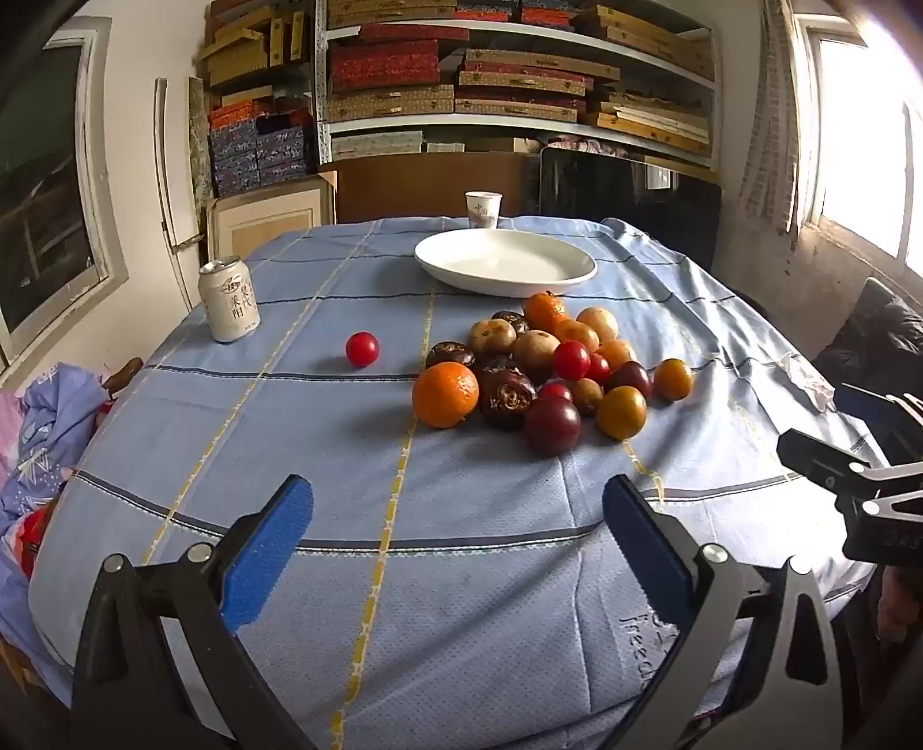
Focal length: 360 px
1. What's the distance from my viewpoint to the big orange near <443, 389>? Answer in a sentence.
Measured from the camera, the big orange near <443, 389> is 0.230 m away.
2. Jaw opening for the big orange near <443, 389>? Answer in a sentence.
The real-world width of the big orange near <443, 389> is close to 0.047 m.
3. distance from camera to the white plate? Answer in a sentence.
Relative to the camera, the white plate sits at a depth of 0.527 m.
4. Is the paper cup or the dark brown fruit near <447, 350> the nearer one? Answer in a sentence.
Of the paper cup and the dark brown fruit near <447, 350>, the lower depth value goes to the dark brown fruit.
